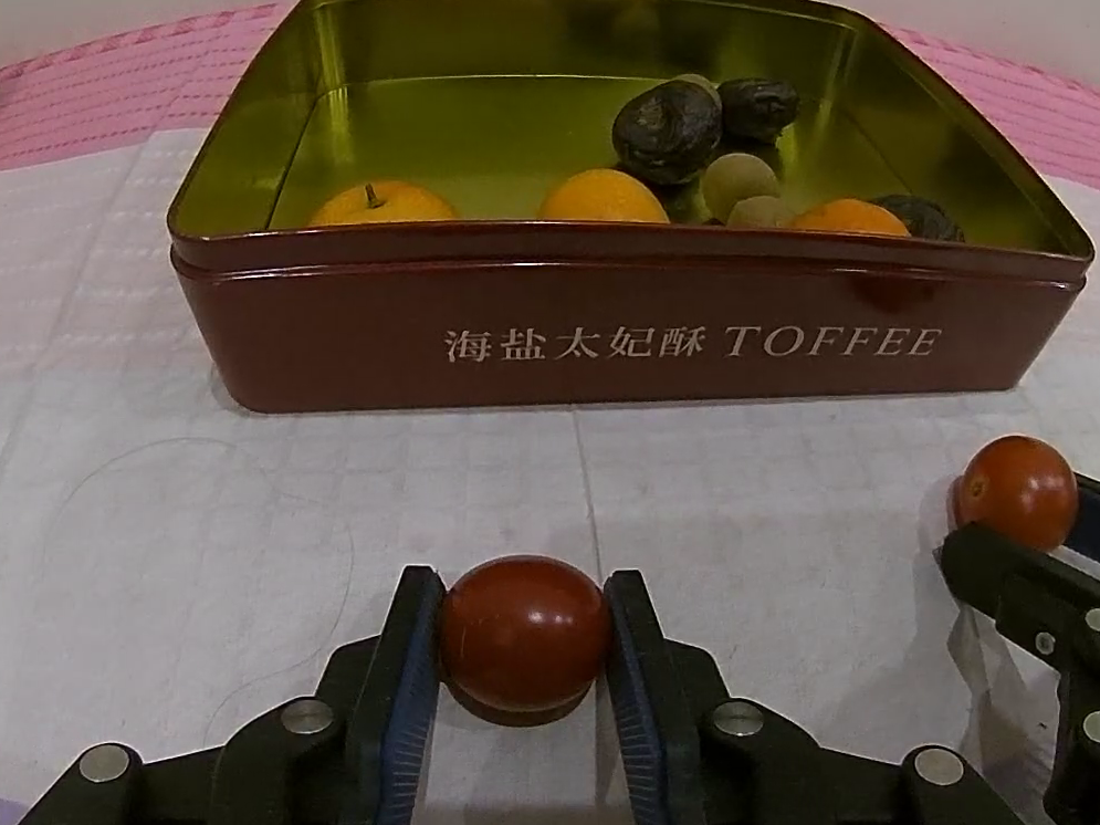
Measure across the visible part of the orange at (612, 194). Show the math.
True size: about 2.6 cm
Edges: (549, 193), (655, 196)
Size in the image = sqrt((655 - 549)^2 + (196 - 193)^2) = 106 px
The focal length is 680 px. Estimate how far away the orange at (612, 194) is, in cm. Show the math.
Distance = focal length * true size / size in the image = 680 * 2.6 / 106 = 16.7 cm
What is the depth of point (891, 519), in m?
0.14
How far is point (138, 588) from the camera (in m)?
0.12
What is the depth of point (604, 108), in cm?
25.1
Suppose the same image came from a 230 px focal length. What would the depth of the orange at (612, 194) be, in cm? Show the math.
Distance = focal length * true size / size in the image = 230 * 2.6 / 106 = 5.6 cm
